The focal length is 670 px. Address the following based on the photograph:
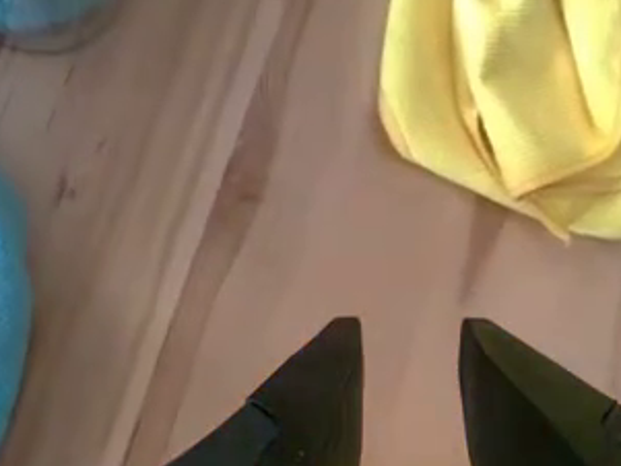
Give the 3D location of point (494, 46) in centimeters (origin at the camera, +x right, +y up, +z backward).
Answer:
(7.1, 7.2, -25.4)

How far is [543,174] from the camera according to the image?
9.78 inches

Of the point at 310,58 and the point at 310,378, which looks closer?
the point at 310,378

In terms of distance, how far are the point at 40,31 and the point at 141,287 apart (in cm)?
9.9

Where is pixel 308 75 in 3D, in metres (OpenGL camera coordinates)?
(0.000, 0.063, -0.267)

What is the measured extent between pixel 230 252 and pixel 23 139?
0.081 meters

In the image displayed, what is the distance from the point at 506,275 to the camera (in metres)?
0.269

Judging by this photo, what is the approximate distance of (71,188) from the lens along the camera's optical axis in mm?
238

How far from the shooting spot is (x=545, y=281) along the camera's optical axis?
10.72 inches

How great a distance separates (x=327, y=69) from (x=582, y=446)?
22.6 cm

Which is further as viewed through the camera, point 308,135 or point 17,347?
point 308,135

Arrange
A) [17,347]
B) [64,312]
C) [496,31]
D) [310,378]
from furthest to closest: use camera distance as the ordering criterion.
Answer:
[496,31]
[64,312]
[17,347]
[310,378]

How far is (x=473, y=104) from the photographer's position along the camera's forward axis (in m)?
0.263

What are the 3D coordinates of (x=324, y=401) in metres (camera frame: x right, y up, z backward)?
(0.002, -0.019, -0.074)

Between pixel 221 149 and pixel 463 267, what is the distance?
105 mm

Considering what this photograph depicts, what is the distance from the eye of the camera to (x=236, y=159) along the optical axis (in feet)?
0.831

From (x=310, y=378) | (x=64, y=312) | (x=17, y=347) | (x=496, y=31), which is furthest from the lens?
(x=496, y=31)

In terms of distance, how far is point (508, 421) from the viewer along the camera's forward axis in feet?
0.254

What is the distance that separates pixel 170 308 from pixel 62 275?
0.037 meters

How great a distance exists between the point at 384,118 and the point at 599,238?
0.360 ft

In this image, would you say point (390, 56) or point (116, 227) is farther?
point (390, 56)

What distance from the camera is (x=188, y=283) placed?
0.240m

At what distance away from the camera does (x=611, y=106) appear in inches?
10.41
